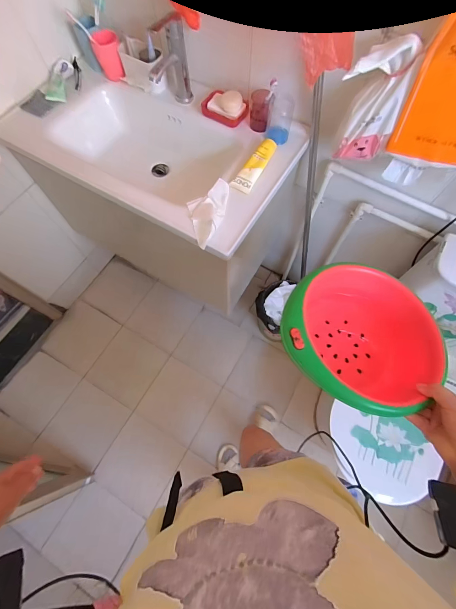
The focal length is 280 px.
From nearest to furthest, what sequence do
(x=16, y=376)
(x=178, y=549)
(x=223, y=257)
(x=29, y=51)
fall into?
(x=178, y=549)
(x=223, y=257)
(x=29, y=51)
(x=16, y=376)

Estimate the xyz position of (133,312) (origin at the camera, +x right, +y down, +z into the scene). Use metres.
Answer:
(-0.498, 0.040, 1.489)

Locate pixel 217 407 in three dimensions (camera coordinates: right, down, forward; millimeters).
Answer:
(-51, 488, 1332)

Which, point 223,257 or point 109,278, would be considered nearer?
point 223,257

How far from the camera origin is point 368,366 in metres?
0.553

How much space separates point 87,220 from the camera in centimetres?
135.6

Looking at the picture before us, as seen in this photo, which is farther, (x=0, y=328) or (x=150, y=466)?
(x=0, y=328)

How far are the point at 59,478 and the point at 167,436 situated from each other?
18.38 inches

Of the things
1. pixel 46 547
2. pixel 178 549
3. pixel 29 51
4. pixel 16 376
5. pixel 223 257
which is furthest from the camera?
pixel 16 376

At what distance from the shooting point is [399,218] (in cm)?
90.5

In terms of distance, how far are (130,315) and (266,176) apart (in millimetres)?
1042

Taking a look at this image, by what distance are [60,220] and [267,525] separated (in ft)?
4.249

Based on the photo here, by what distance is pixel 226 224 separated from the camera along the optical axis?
0.675 m

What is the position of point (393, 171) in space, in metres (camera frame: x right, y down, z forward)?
(0.414, -0.333, 0.705)

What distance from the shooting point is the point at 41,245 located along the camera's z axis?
3.820ft

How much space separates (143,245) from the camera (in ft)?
4.853

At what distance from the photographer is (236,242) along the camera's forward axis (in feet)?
2.182

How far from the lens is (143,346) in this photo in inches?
56.53

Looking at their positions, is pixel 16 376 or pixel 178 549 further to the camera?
pixel 16 376

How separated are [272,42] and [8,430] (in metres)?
1.711

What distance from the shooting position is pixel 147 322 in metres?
1.477

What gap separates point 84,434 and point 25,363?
456 mm

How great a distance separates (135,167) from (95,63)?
1.220ft
